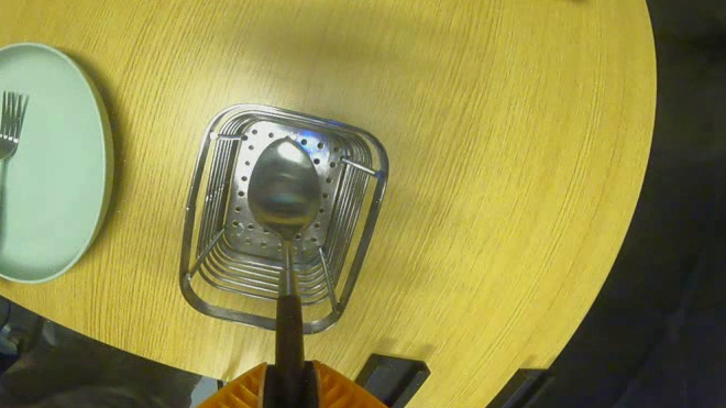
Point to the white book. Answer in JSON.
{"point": null}
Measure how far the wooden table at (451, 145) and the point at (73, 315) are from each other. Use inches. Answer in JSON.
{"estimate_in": 14}
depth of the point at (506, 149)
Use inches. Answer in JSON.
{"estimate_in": 10}
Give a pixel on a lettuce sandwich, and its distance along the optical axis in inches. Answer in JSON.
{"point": null, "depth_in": null}
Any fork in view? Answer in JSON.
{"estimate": true}
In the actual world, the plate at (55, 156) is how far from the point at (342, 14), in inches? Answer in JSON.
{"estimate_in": 9}
